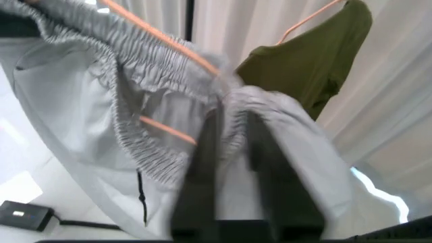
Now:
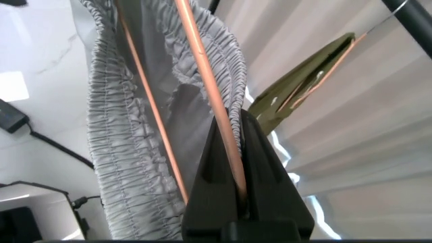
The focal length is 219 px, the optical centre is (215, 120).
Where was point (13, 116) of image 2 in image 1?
[37, 214]
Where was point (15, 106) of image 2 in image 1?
[35, 204]
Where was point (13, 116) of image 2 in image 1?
[38, 214]
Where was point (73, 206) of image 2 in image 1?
out of view
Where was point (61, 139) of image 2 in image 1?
[90, 216]
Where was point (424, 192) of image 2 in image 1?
out of view
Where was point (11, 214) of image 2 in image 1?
out of view
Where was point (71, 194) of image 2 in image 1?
out of view
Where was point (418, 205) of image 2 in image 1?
out of view
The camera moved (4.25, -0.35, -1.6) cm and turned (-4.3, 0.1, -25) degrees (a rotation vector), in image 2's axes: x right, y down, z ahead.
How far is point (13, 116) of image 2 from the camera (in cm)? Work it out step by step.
In image 1: (38, 214)
Lens distortion: too large to triangulate
Depth by eye ≈ 97.2 cm
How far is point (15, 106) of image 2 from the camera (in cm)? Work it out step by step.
In image 1: (35, 204)
Lens distortion: too large to triangulate
Depth by eye ≈ 102.5 cm
